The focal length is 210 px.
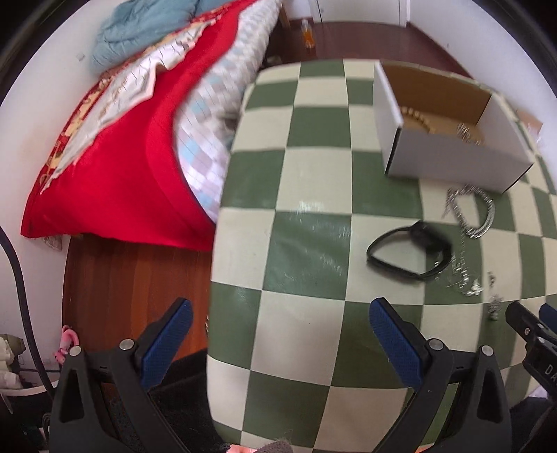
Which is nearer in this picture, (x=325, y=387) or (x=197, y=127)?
(x=325, y=387)

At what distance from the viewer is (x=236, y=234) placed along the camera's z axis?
8.34 inches

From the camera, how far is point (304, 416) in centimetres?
14.2

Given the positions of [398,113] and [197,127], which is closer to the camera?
[398,113]

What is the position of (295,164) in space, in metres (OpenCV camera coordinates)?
(0.017, -0.077, 0.220)

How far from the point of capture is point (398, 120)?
0.423 ft

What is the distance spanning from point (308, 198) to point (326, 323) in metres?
0.12

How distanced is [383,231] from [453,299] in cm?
9.7

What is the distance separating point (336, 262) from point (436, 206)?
119mm

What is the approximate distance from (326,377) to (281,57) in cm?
155.4

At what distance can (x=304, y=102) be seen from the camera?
0.25 meters

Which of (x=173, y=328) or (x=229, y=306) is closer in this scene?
(x=173, y=328)

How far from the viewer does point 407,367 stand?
61 mm

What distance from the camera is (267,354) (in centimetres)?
16.9

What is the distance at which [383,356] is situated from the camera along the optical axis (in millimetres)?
145

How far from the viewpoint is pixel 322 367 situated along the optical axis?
6.11 inches

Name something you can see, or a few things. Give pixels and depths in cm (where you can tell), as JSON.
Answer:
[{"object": "brown wooden floor", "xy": [132, 285], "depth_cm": 75.6}, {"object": "big red blanket", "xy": [132, 167], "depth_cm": 26.9}, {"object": "crumpled blue cloth", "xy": [140, 28]}]

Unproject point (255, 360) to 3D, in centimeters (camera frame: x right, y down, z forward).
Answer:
(-2.3, 11.3, 17.0)
